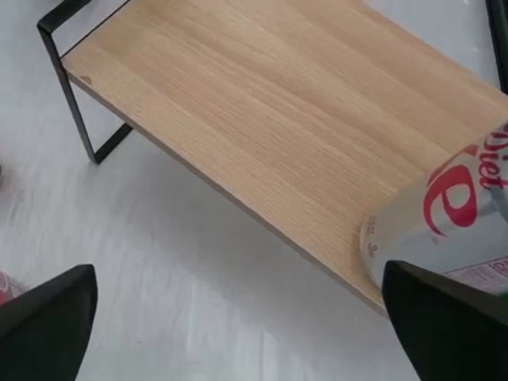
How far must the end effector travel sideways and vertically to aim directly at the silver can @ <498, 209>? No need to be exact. Right by 94 millimeters; up by 10 millimeters.
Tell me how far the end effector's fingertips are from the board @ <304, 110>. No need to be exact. Roughly 196 millimeters.
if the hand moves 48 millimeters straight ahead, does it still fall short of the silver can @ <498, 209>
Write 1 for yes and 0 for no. 0
